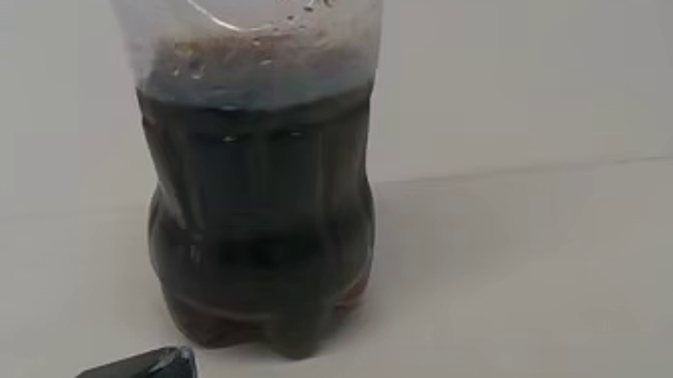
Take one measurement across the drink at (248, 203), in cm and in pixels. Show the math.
True size ~ 5.9 cm
Opposite edges: (151, 205), (370, 201)
Apparent size = sqrt((370 - 151)**2 + (205 - 201)**2) = 219 px
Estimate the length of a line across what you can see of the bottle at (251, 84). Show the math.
True size ~ 5.6 cm
Opposite edges: (137, 84), (372, 84)
Apparent size = 372 - 137 = 235 px
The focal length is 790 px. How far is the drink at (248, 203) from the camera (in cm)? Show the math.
Distance from the camera = focal length * true size / apparent size = 790 * 5.9 / 219 = 21.3 cm
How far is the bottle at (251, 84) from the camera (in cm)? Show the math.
Distance from the camera = focal length * true size / apparent size = 790 * 5.6 / 235 = 18.8 cm
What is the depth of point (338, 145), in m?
0.195
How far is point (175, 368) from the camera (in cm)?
9.5
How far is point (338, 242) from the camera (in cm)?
21.0
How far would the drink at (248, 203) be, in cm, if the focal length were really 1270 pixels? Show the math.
Distance from the camera = focal length * true size / apparent size = 1270 * 5.9 / 219 = 34.2 cm
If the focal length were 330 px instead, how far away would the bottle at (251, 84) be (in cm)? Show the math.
Distance from the camera = focal length * true size / apparent size = 330 * 5.6 / 235 = 7.9 cm
